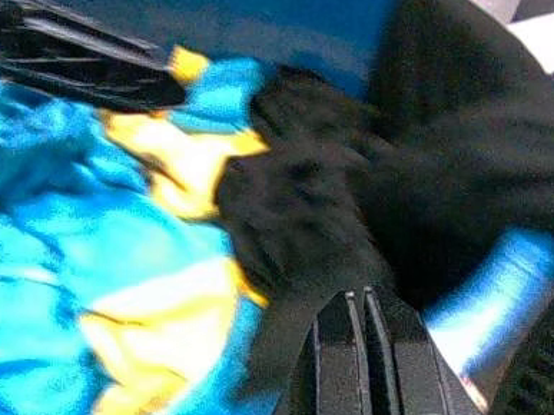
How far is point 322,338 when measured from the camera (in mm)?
85

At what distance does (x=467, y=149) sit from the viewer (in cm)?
19.1

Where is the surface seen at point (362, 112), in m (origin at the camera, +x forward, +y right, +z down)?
(0.322, 0.047, -0.052)

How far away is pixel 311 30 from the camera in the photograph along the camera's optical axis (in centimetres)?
34.3

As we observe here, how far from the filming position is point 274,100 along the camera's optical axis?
34.9 cm

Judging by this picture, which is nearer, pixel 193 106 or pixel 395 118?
pixel 395 118

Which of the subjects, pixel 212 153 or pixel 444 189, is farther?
pixel 212 153

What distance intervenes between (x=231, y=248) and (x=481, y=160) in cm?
11.3

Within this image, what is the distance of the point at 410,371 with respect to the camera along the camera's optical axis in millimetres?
79

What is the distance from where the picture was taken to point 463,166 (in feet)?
0.61

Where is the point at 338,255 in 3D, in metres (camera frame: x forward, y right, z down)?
(0.206, 0.022, 0.017)

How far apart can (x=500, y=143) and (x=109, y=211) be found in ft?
0.59

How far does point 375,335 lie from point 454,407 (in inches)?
0.65

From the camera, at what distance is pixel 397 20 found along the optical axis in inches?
11.91

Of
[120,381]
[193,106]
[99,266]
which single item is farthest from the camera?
[193,106]

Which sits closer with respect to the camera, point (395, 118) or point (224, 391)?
point (224, 391)

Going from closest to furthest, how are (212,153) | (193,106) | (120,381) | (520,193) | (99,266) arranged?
(520,193) → (120,381) → (99,266) → (212,153) → (193,106)

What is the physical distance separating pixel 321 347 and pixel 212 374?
0.13 meters

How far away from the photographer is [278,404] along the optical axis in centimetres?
8.2

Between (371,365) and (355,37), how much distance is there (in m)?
0.27

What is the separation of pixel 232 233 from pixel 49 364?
0.292 feet

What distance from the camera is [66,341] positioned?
0.739 feet

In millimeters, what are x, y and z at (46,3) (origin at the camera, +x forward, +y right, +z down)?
(201, -77, -68)
